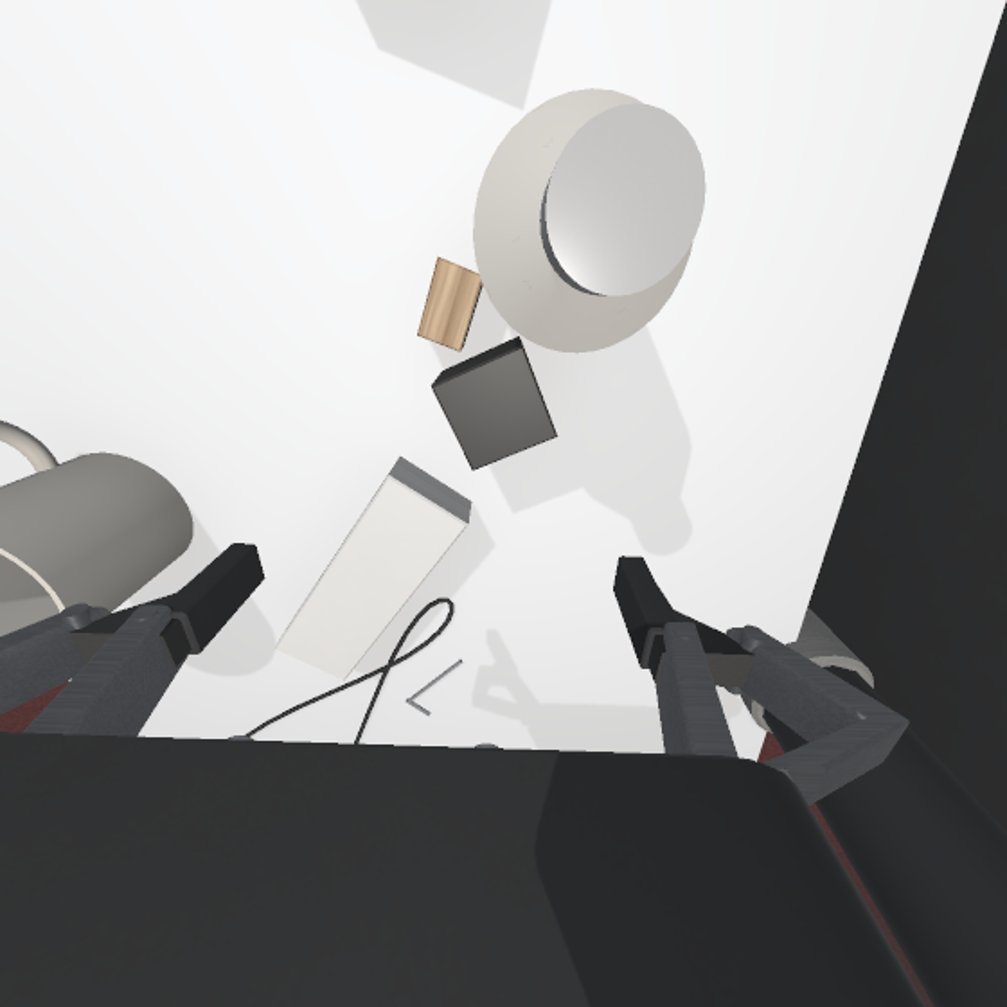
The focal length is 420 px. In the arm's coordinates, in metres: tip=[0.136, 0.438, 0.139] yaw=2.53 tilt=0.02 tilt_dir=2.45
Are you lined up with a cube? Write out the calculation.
Cube: at (495, 403)
Where the gripper would land: (469, 430)
Gap right in the image: about 0.015 m
Gap up in the image: about 0.026 m
Image right, in the arm's axes = (cos(yaw), sin(yaw)) = (cos(2.53), sin(2.53)) = (-0.819, 0.574)
Image up, in the arm's axes = (-sin(yaw), cos(yaw)) = (-0.574, -0.819)
Move = gap right * image right + gap up * image up = 0.015 * (-0.819, 0.574) + 0.026 * (-0.574, -0.819) = (-0.027, -0.013) m
Target = tip + move = (0.136, 0.438) + (-0.027, -0.013) = (0.109, 0.425) m
Distance to move = sqrt((-0.027)^2 + (-0.013)^2) = 0.030 m
Lined up (within 0.02 m)? 0.030 >= 0.02, so no
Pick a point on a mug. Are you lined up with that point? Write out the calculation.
Mug: at (83, 531)
Where the gripper would land: (469, 430)
Gap right in the image: about -0.185 m
Gap up in the image: about -0.038 m
Image right, in the arm's axes = (cos(yaw), sin(yaw)) = (cos(2.53), sin(2.53)) = (-0.819, 0.574)
Image up, in the arm's axes = (-sin(yaw), cos(yaw)) = (-0.574, -0.819)
Move = gap right * image right + gap up * image up = -0.185 * (-0.819, 0.574) + (-0.038) * (-0.574, -0.819) = (0.173, -0.075) m
Target = tip + move = (0.136, 0.438) + (0.173, -0.075) = (0.309, 0.363) m
Distance to move = sqrt(0.173^2 + (-0.075)^2) = 0.189 m
Lined up (within 0.02 m)? 0.189 >= 0.02, so no
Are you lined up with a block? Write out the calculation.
Block: at (450, 304)
Where the gripper would land: (469, 430)
Gap right in the image: about -0.007 m
Gap up in the image: about 0.066 m
Image right, in the arm's axes = (cos(yaw), sin(yaw)) = (cos(2.53), sin(2.53)) = (-0.819, 0.574)
Image up, in the arm's axes = (-sin(yaw), cos(yaw)) = (-0.574, -0.819)
Move = gap right * image right + gap up * image up = -0.007 * (-0.819, 0.574) + 0.066 * (-0.574, -0.819) = (-0.032, -0.058) m
Target = tip + move = (0.136, 0.438) + (-0.032, -0.058) = (0.104, 0.380) m
Distance to move = sqrt((-0.032)^2 + (-0.058)^2) = 0.066 m
Lined up (within 0.02 m)? 0.066 >= 0.02, so no
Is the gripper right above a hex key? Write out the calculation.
Hex key: at (428, 686)
Where the gripper would land: (469, 430)
Gap right in the image: about -0.034 m
Gap up in the image: about -0.209 m
Image right, in the arm's axes = (cos(yaw), sin(yaw)) = (cos(2.53), sin(2.53)) = (-0.819, 0.574)
Image up, in the arm's axes = (-sin(yaw), cos(yaw)) = (-0.574, -0.819)
Move = gap right * image right + gap up * image up = -0.034 * (-0.819, 0.574) + (-0.209) * (-0.574, -0.819) = (0.148, 0.152) m
Target = tip + move = (0.136, 0.438) + (0.148, 0.152) = (0.284, 0.590) m
Distance to move = sqrt(0.148^2 + 0.152^2) = 0.212 m
Lined up (within 0.02 m)? 0.212 >= 0.02, so no
